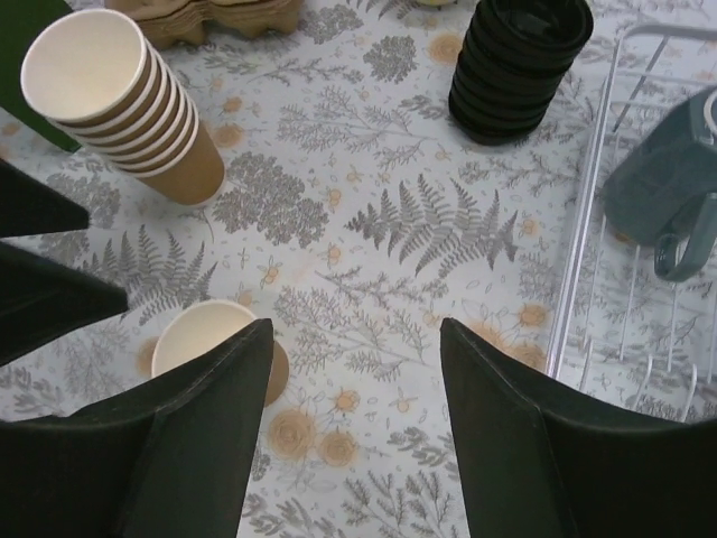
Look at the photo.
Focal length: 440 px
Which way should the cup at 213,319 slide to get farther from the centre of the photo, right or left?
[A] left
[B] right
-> [A] left
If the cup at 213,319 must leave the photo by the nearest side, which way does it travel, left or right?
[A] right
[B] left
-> [B] left
